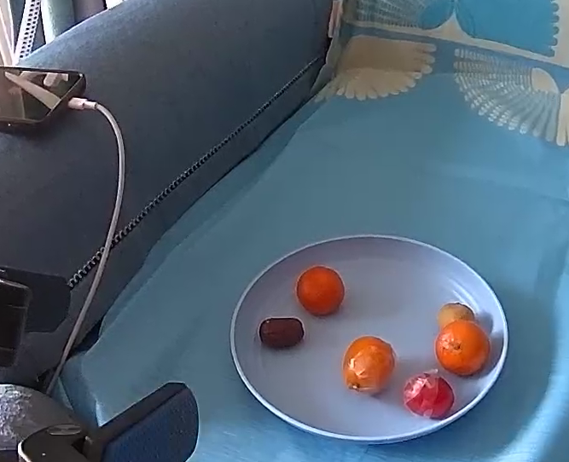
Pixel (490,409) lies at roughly 39.8 centimeters from the camera.
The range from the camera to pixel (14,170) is 43.9 centimeters.
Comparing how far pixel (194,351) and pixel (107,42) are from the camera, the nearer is pixel (194,351).
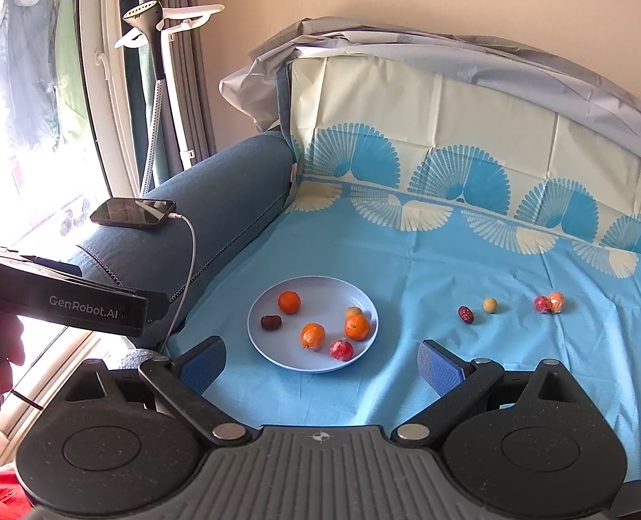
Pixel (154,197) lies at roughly 51.1 centimeters from the camera.
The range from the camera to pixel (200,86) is 99.6 centimeters.
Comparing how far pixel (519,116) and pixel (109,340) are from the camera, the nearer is pixel (109,340).
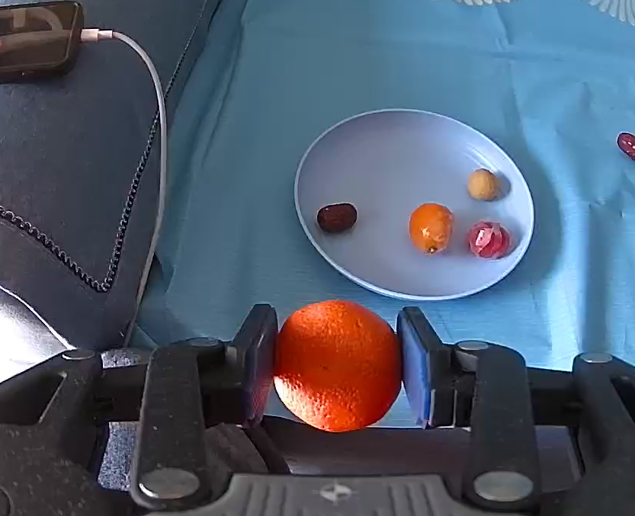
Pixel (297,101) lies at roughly 52.7 centimeters from the camera.
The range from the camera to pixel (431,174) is 48.0 centimeters.
